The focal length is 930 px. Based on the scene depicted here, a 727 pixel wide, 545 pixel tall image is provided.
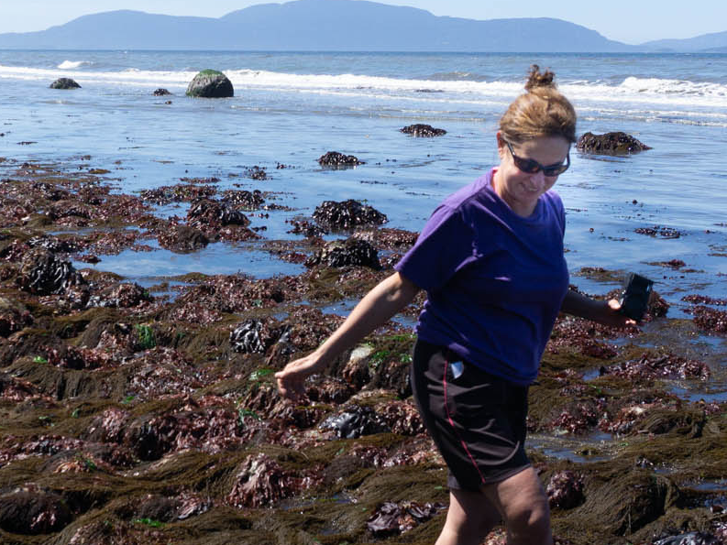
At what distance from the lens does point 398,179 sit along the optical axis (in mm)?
18783

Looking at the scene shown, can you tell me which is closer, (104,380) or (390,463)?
(390,463)

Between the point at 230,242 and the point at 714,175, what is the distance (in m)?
12.1

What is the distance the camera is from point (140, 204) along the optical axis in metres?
15.1

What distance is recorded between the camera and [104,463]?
5.79 meters

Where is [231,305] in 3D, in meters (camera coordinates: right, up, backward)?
(-1.40, -0.35, -9.56)

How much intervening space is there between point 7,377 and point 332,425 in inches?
105

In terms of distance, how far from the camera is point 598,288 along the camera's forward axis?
10.7m

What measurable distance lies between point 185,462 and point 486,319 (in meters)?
3.09

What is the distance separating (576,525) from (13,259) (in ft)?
25.2

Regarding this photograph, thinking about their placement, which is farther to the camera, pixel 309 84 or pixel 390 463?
pixel 309 84

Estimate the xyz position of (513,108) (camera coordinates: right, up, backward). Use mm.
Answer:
(499, 567, -3367)

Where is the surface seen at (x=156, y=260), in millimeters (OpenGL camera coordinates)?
(-2650, 150, -11520)

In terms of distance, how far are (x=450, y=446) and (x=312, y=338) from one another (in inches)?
190

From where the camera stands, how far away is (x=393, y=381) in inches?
291

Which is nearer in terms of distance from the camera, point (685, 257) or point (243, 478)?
point (243, 478)

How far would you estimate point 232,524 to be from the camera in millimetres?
5132

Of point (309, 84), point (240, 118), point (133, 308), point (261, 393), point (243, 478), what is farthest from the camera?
point (309, 84)

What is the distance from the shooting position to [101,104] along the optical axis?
39642mm

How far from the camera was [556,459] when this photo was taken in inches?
246

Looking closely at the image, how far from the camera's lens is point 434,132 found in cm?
2801

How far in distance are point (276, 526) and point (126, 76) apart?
223 ft

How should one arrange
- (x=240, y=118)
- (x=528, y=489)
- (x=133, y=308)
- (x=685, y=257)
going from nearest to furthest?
(x=528, y=489)
(x=133, y=308)
(x=685, y=257)
(x=240, y=118)
